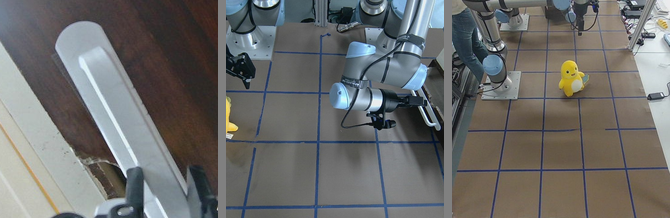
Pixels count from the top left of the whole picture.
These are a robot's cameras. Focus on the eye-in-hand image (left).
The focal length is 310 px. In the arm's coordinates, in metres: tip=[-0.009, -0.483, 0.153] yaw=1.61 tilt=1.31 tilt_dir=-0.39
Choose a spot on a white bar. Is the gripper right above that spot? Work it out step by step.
White bar: at (119, 117)
Going straight down, the gripper lands at: (166, 177)
Error right in the image ≈ -0.037 m
Error up in the image ≈ 0.013 m
Image right, in the arm's axes = (cos(yaw), sin(yaw)) = (cos(1.61), sin(1.61)) = (-0.039, 0.999)
Image up, in the arm's axes = (-sin(yaw), cos(yaw)) = (-0.999, -0.039)
Move = error right · image right + error up · image up = -0.037 · (-0.039, 0.999) + 0.013 · (-0.999, -0.039) = (-0.012, -0.037) m
New position = tip + move = (-0.009, -0.483) + (-0.012, -0.037) = (-0.021, -0.520) m
Length of the move = √((-0.012)² + (-0.037)²) = 0.039 m
Lined up (within 0.02 m)? 0.039 ≥ 0.02, so no
